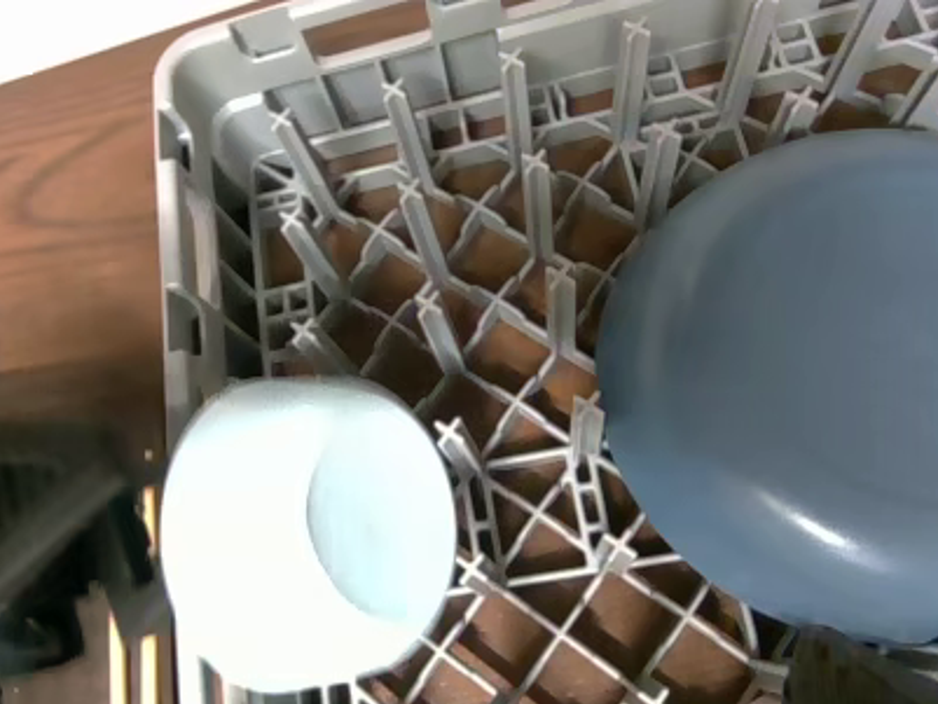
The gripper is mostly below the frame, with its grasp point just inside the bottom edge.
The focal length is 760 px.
The large round blue plate at [852, 373] sits 25.3 centimeters from the camera.
The lateral offset of the large round blue plate at [852, 373] from the gripper fingertips is 15.1 centimeters right.
